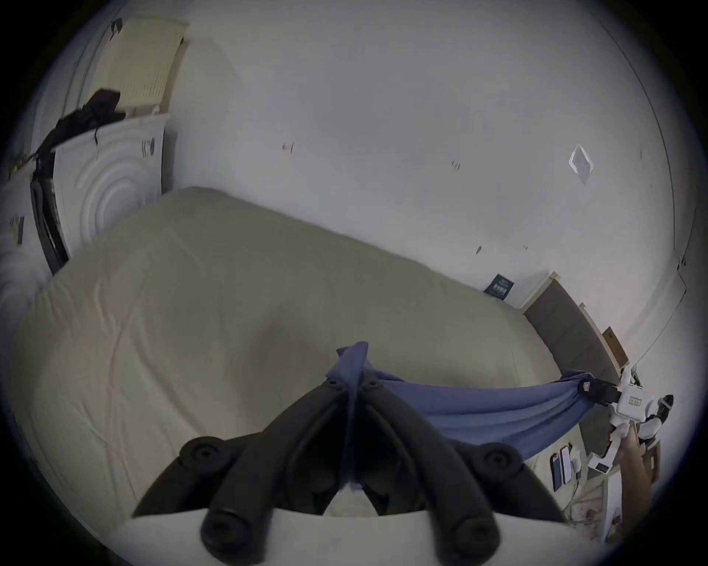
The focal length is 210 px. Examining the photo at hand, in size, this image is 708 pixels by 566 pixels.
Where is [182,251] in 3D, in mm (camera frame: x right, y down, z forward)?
(-445, -83, 419)

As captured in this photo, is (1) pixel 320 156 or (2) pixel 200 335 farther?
(1) pixel 320 156

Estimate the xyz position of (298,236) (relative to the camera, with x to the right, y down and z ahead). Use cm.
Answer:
(-19.4, -16.5, 69.9)

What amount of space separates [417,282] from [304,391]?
1.954 ft

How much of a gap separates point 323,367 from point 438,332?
383 millimetres

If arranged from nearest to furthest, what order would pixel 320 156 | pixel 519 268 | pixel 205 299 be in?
pixel 205 299
pixel 320 156
pixel 519 268

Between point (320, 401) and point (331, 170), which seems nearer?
point (320, 401)

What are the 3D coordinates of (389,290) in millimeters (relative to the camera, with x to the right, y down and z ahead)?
(111, 20, 659)

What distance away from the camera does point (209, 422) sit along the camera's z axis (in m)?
0.22

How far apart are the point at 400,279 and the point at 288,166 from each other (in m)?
0.62

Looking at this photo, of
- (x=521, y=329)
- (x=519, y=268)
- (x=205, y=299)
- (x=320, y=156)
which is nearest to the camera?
(x=205, y=299)

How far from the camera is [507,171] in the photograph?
26.15 inches

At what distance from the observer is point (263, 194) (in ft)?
2.61

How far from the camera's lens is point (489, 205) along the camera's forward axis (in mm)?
773

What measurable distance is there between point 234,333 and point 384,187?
726mm

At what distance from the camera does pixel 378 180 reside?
0.76 meters

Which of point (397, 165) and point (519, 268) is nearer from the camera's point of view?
point (397, 165)

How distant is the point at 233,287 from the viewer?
16.56 inches

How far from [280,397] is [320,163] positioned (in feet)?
2.56

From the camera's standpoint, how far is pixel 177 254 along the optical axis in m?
0.41

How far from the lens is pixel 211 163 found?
69.6 cm

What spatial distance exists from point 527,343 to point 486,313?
290mm

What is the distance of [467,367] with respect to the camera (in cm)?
51.7
